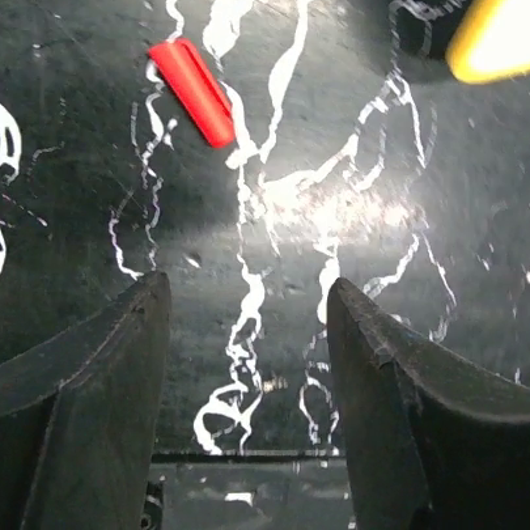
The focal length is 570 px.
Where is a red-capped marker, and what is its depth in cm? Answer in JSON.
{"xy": [177, 59], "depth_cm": 19.8}
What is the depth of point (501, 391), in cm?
7.6
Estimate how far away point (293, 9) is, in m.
0.208
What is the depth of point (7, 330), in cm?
22.5
